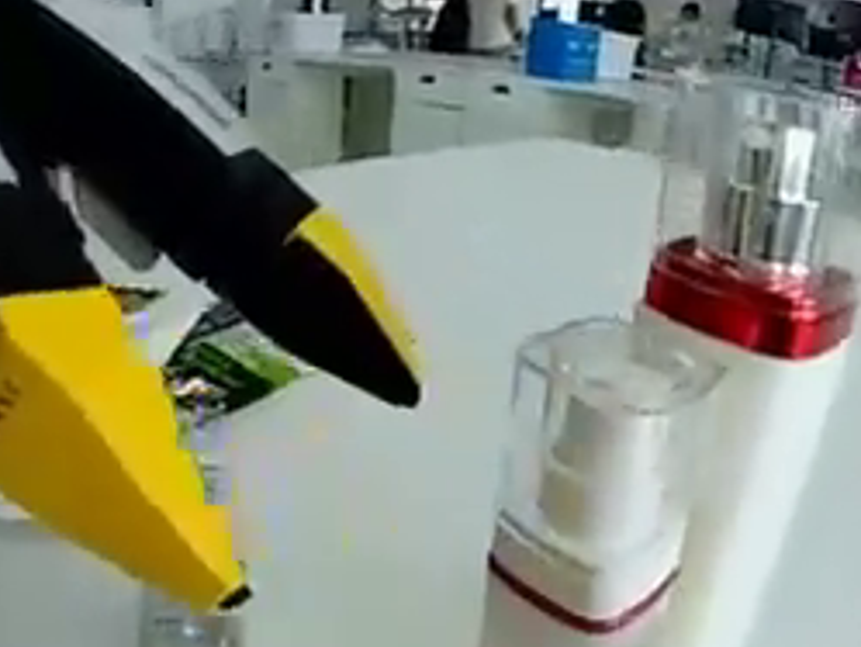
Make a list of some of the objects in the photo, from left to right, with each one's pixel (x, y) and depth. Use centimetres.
1. green snack packet: [223, 365]; 35.0 cm
2. blue box: [558, 50]; 268.4 cm

